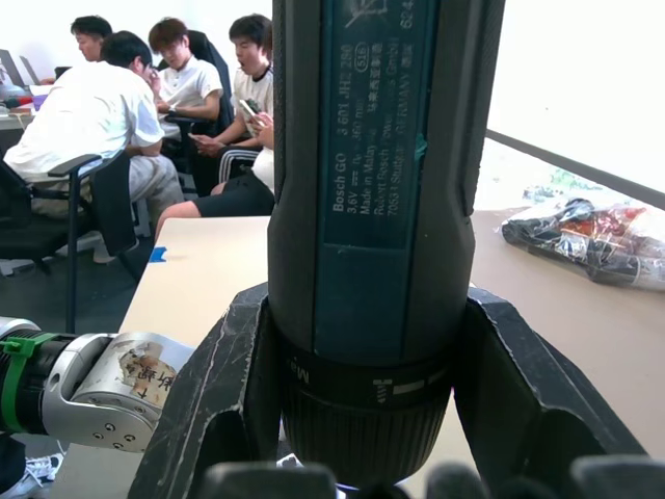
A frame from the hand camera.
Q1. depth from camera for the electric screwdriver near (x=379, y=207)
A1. 6.0cm

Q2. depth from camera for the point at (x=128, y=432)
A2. 21.6cm

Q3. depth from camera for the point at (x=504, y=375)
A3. 6.2cm

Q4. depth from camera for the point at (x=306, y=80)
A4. 5.9cm

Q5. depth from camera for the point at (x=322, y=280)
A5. 6.5cm

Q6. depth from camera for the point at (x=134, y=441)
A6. 21.8cm

